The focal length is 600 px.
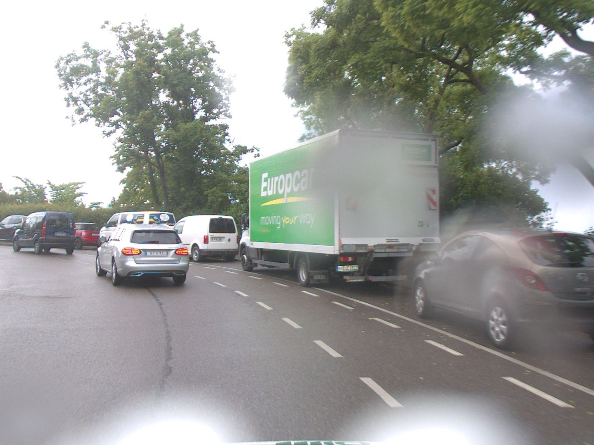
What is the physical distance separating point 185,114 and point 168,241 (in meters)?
20.3

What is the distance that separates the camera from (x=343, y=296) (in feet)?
42.1

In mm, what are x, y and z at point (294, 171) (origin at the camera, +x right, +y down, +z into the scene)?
(-52, -1210, 15039)

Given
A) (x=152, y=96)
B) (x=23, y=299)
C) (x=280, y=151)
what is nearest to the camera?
(x=23, y=299)

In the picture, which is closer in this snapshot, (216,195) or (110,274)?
(110,274)

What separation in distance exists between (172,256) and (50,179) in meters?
38.4

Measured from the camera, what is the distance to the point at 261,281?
15.8 meters

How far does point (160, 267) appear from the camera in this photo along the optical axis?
13646 millimetres

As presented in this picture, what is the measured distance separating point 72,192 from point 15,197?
661 centimetres

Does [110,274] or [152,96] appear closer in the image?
[110,274]

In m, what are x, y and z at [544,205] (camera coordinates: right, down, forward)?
(7.53, -0.48, 18.30)

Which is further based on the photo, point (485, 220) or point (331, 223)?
point (485, 220)

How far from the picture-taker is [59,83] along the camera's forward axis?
35.4 metres

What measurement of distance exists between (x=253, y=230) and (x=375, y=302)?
679 centimetres

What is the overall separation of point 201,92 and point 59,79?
10701 mm

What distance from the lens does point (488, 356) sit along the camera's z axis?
731 cm

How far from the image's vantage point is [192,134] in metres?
31.9

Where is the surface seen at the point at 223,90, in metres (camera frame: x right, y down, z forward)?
(-4.31, -7.43, 35.18)

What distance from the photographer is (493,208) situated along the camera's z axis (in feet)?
53.2

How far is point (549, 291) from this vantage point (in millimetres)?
7304

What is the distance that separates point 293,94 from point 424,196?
506 cm

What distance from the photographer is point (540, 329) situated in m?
7.23

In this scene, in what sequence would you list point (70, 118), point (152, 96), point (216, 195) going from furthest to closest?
point (70, 118), point (152, 96), point (216, 195)
